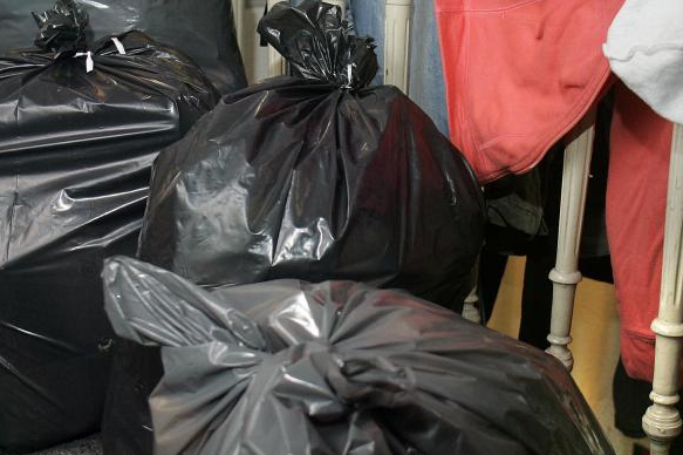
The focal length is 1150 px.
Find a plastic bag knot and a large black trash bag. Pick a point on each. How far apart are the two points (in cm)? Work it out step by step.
Plastic bag knot: pixel (320, 43), depth ~ 156.9 cm
Large black trash bag: pixel (281, 224), depth ~ 133.7 cm
Gap across the image ~ 24.7 cm
Depth gap = 156.9 - 133.7 = 23.2 cm
Straight-line distance = sqrt(gap across the image**2 + depth gap**2) = sqrt(24.7**2 + 23.2**2) = 33.9 cm
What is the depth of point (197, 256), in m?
1.357
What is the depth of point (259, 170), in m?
1.371
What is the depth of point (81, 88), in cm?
163.6
